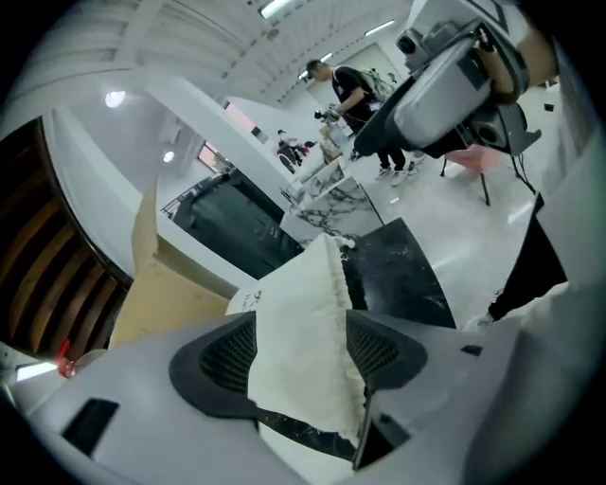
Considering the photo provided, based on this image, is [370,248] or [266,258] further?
[266,258]

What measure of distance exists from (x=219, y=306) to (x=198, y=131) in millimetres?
1368

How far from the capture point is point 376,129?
108 mm

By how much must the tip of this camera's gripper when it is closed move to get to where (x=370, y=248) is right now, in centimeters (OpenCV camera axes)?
(9.8, -4.4, 9.8)

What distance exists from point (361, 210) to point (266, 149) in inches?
39.30

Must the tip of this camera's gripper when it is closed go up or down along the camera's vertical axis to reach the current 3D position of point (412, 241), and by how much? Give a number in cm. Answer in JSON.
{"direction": "up", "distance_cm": 5.5}

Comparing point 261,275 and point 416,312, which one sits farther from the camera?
point 261,275

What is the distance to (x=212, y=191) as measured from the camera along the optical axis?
0.84 metres

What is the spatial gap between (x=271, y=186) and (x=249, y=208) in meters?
0.30

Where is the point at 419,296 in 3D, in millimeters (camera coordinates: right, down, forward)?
(124, 57, 121)

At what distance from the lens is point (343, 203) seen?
0.65m

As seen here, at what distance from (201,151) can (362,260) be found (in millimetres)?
7326

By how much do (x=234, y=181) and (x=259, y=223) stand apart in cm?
59.1

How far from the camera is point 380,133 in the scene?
10.9 centimetres

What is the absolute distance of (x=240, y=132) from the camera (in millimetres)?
907

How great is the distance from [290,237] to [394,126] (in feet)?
3.72

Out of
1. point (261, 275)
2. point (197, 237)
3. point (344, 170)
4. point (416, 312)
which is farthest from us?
point (261, 275)

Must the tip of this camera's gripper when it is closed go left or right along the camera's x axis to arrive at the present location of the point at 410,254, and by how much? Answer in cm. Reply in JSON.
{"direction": "right", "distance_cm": 12.9}

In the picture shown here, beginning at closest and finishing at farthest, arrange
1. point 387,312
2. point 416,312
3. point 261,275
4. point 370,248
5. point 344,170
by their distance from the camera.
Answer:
point 416,312, point 387,312, point 370,248, point 344,170, point 261,275

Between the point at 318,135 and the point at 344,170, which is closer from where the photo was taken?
the point at 344,170

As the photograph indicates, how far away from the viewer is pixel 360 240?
233mm

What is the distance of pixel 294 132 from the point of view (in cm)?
428.3

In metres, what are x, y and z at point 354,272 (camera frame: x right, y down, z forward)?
(0.078, 0.045, 0.203)

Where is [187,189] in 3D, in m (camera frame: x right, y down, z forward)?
(-4.850, -2.223, 4.893)

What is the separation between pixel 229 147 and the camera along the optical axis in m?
0.96

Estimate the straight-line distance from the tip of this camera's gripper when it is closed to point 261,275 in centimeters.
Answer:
88.8

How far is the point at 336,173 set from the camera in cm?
93.0
